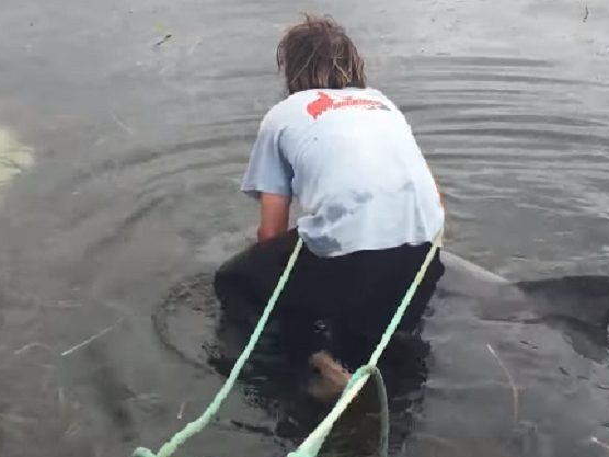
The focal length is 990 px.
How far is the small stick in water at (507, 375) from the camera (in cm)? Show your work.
Opposite edges: (488, 344), (518, 421)
Physical size ~ 34.5 cm
Apparent size = sqrt((518 - 488)**2 + (421 - 344)**2) = 83 px
Depth = focal length * physical size / apparent size = 990 * 34.5 / 83 = 411.5 cm
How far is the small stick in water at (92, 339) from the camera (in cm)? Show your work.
Opposite edges: (60, 355), (118, 323)
Physical size ~ 32.2 cm
Apparent size = sqrt((118 - 60)**2 + (355 - 323)**2) = 66 px
Depth = focal length * physical size / apparent size = 990 * 32.2 / 66 = 483.0 cm
